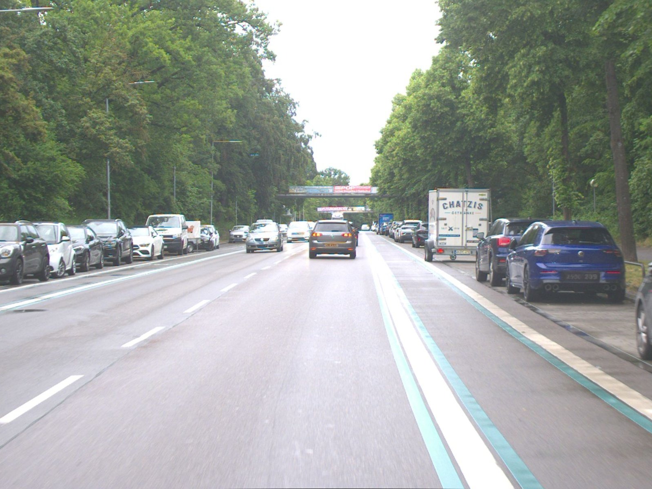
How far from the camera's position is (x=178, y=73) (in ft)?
254

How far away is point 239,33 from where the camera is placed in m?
75.6

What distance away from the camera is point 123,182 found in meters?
67.8

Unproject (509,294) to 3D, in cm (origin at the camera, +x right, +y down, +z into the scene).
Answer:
(342, 92, 2606)

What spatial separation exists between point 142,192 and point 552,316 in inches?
2251

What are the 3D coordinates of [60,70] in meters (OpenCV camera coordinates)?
(-12.50, -8.17, 65.92)

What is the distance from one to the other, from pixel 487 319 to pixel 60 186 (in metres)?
33.5

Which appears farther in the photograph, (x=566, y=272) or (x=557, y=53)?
(x=557, y=53)

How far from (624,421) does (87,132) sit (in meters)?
55.5

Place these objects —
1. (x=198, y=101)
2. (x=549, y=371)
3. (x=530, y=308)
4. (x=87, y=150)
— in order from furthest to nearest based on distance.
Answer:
1. (x=198, y=101)
2. (x=87, y=150)
3. (x=530, y=308)
4. (x=549, y=371)

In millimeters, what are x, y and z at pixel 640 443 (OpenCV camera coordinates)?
(2105, 1321, 9329)

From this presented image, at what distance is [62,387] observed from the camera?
40.3 feet

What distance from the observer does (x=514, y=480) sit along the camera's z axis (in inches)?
315

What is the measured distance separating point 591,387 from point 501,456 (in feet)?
13.0

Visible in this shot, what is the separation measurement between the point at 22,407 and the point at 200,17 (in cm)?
6448

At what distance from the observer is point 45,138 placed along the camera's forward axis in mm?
43591

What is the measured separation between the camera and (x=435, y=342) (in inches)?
642

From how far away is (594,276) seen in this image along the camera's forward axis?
79.6ft

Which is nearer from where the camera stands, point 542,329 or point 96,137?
point 542,329

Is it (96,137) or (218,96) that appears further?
(218,96)

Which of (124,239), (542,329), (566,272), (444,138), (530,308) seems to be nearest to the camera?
(542,329)

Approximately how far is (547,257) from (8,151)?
24221 millimetres

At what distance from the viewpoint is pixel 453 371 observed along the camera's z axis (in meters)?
13.5
